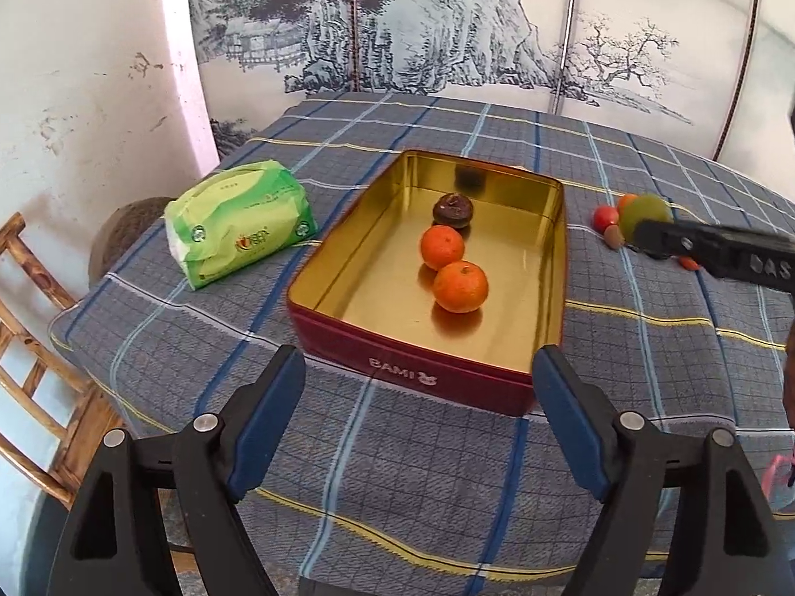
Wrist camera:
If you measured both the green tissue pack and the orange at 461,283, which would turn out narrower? orange
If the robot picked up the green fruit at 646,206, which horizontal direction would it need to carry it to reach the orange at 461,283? left
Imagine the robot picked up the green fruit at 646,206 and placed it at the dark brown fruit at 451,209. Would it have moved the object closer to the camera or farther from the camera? farther
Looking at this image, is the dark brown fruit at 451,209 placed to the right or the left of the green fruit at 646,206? left
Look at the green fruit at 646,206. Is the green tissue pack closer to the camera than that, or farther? farther
